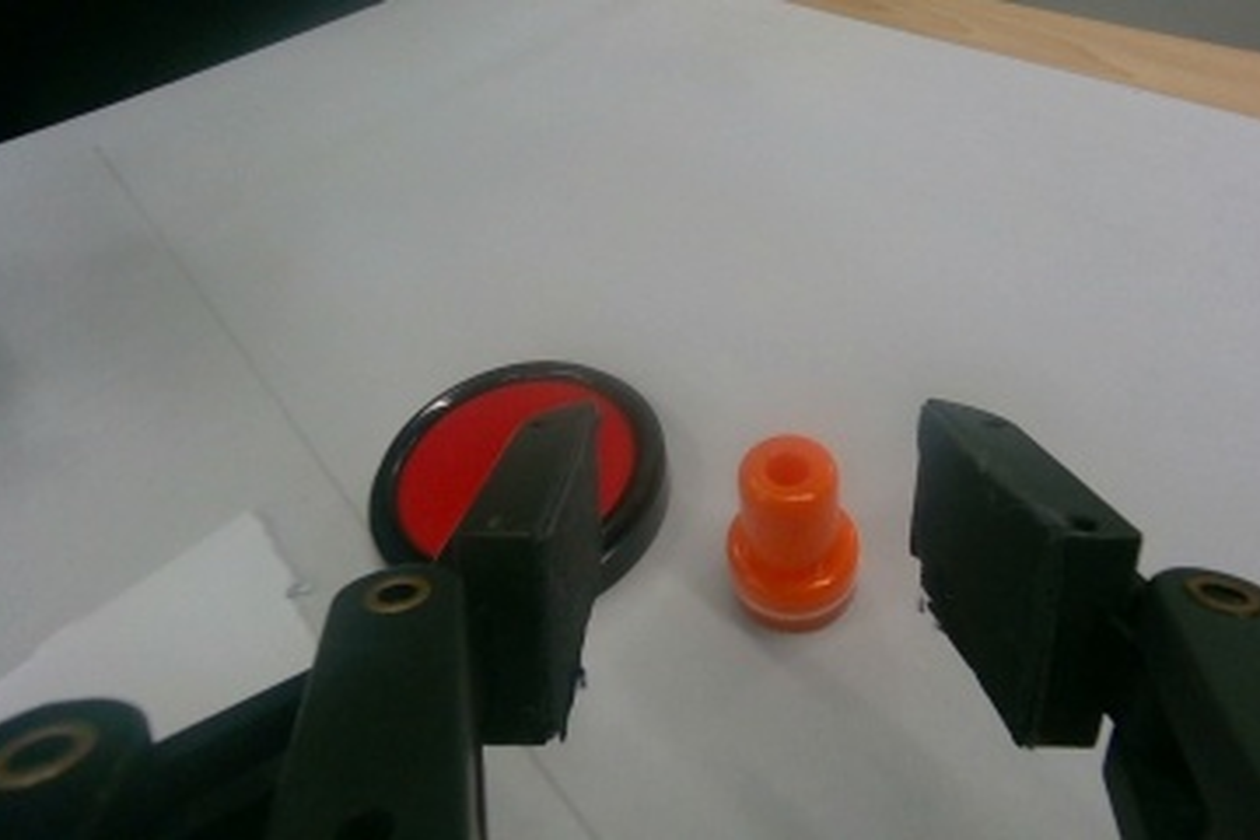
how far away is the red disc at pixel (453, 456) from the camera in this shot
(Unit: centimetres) 18.0 cm
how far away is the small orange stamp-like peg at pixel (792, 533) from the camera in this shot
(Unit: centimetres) 13.7 cm
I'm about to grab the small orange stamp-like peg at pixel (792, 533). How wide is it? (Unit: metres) 0.025 m
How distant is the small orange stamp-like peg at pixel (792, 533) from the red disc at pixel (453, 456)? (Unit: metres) 0.087 m
